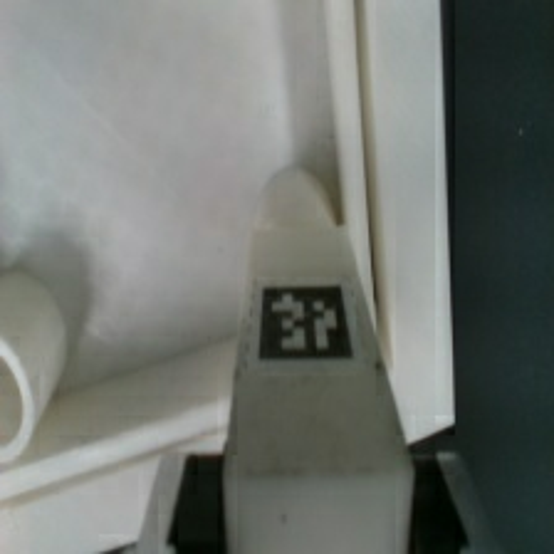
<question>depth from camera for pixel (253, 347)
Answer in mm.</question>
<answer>77</answer>
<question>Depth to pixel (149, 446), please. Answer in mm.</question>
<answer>144</answer>
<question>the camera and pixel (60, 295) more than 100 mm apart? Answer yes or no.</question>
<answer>yes</answer>
